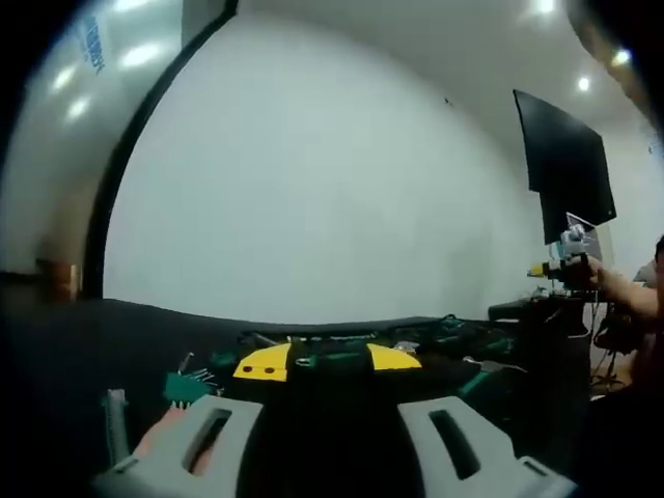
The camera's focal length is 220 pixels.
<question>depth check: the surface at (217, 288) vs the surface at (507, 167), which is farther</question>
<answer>surface at (507, 167)</answer>
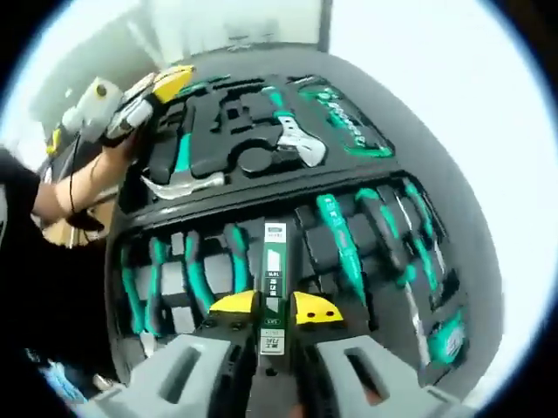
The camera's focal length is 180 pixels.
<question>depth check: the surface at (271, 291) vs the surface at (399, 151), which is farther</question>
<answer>surface at (399, 151)</answer>
